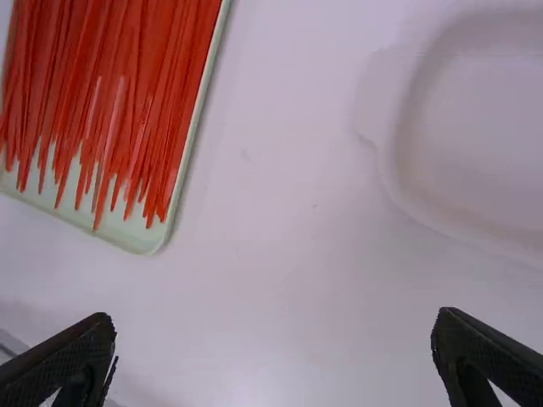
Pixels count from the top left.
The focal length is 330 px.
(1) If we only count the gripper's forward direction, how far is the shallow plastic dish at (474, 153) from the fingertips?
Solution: Approx. 15.2 centimetres.
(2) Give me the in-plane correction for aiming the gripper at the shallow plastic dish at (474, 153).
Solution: 13.9 centimetres right; 0.6 centimetres up.
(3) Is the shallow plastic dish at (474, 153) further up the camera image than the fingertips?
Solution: Yes.
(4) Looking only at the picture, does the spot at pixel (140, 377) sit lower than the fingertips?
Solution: Yes.
